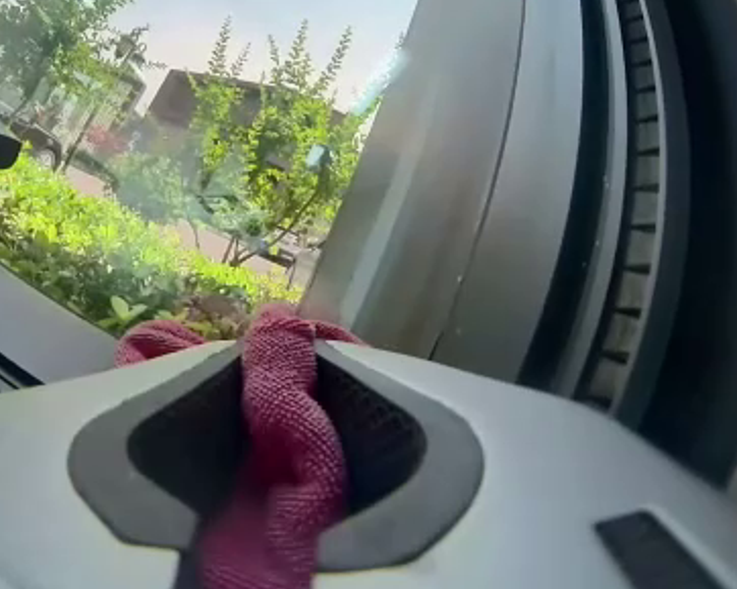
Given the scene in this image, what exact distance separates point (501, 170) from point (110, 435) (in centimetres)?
19.1

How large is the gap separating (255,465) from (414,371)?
57 mm

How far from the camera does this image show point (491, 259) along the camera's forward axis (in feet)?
0.499

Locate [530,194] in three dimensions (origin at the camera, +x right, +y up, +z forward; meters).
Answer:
(0.077, 0.042, 0.138)

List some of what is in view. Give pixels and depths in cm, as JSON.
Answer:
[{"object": "cloth", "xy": [284, 451], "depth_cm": 9.0}]

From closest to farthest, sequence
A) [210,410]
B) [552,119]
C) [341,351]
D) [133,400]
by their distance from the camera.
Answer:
1. [133,400]
2. [210,410]
3. [341,351]
4. [552,119]

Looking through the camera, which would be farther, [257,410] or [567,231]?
[567,231]

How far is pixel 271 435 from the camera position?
0.088 metres

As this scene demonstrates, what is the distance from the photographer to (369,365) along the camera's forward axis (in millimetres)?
94

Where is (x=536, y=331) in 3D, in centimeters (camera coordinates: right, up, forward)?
(6.4, -1.6, 12.1)

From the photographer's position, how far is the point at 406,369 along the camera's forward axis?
9.4cm

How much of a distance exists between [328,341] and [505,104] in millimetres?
173

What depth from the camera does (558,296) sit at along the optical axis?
119mm

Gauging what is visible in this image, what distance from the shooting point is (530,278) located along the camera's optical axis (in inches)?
5.05

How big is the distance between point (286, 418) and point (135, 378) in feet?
0.141

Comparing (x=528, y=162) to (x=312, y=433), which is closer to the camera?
(x=312, y=433)

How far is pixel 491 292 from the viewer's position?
146 mm

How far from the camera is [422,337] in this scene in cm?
18.2
